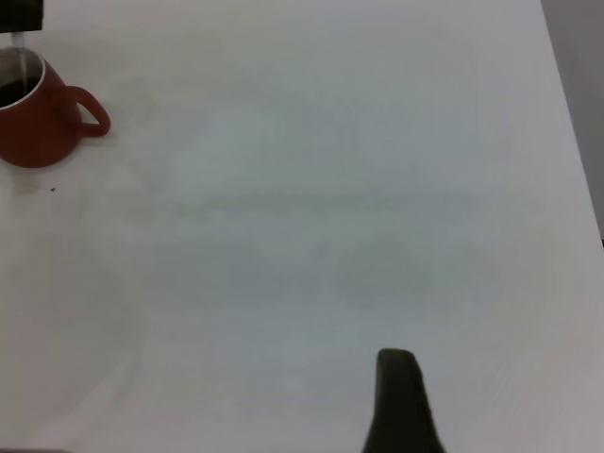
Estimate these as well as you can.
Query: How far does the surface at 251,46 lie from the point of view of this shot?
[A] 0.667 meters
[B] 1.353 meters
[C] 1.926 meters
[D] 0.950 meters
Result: A
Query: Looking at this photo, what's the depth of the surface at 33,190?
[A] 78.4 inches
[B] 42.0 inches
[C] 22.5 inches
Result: C
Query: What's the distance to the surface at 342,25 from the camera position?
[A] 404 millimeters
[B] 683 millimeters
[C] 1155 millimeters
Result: B
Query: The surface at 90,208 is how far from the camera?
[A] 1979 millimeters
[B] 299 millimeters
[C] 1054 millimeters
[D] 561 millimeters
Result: D
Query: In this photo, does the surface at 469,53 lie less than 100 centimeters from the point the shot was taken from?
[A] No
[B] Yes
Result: B
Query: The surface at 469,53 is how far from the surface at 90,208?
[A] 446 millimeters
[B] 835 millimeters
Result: A
